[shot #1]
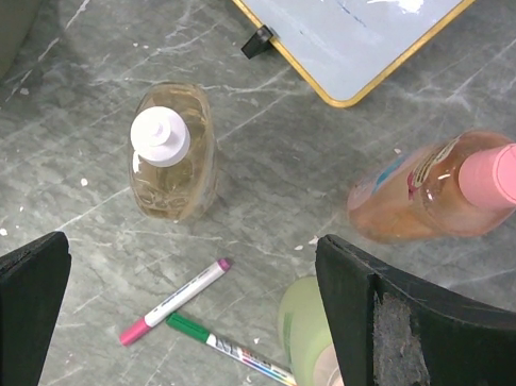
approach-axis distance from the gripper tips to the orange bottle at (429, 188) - 2.6 inches
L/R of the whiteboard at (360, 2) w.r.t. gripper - right
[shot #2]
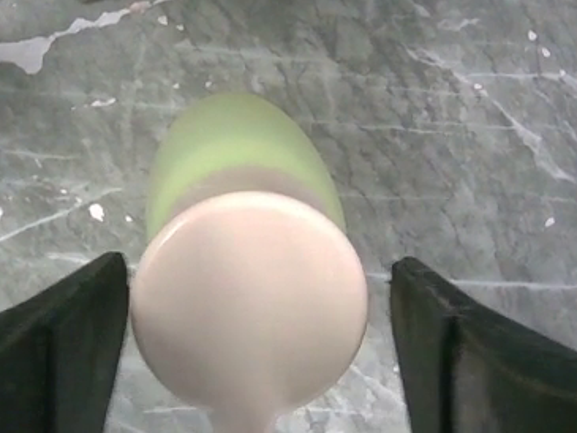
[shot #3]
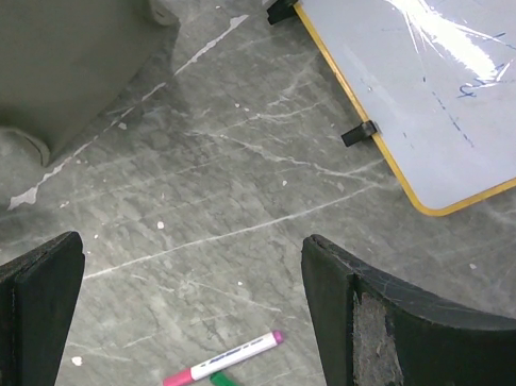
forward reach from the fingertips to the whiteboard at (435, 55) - 9.0 inches
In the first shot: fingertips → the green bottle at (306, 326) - 6.3 inches
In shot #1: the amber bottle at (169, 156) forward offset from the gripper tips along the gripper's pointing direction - 2.9 inches
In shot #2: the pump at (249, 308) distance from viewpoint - 4.8 inches
